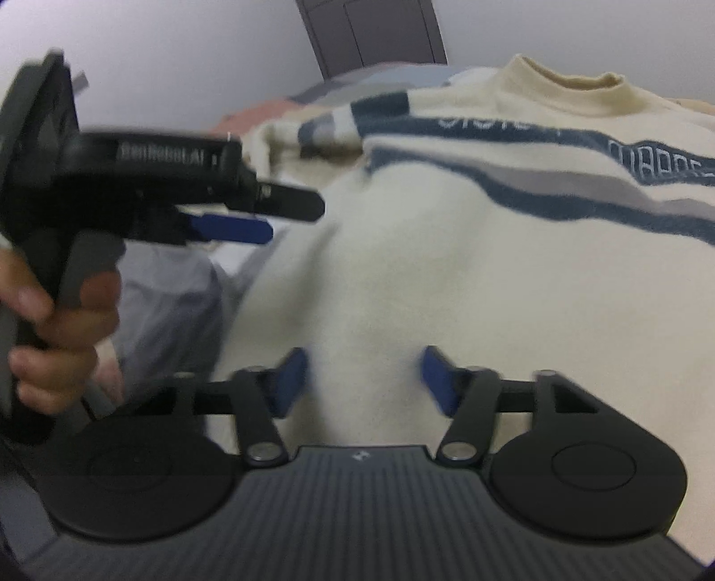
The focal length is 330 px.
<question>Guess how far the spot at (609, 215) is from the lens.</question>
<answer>167 mm</answer>
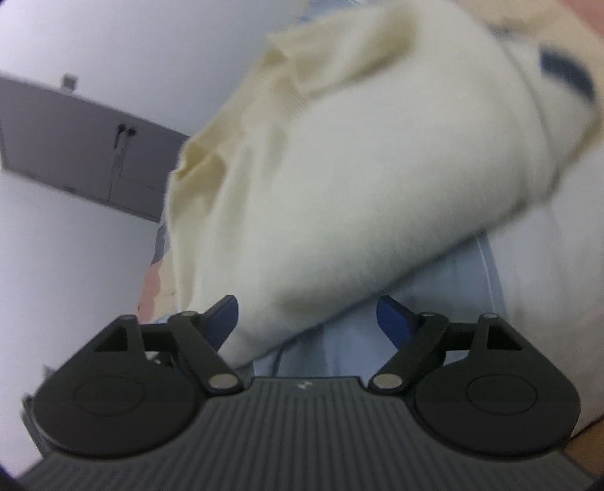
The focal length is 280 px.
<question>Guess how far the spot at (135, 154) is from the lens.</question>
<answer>1353 mm</answer>
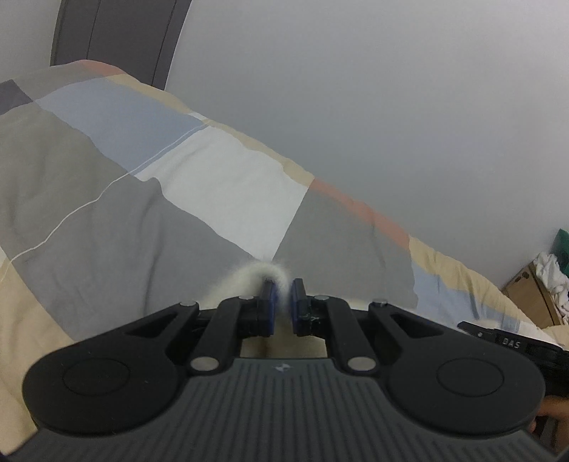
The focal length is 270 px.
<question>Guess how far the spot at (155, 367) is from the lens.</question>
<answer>59 mm</answer>
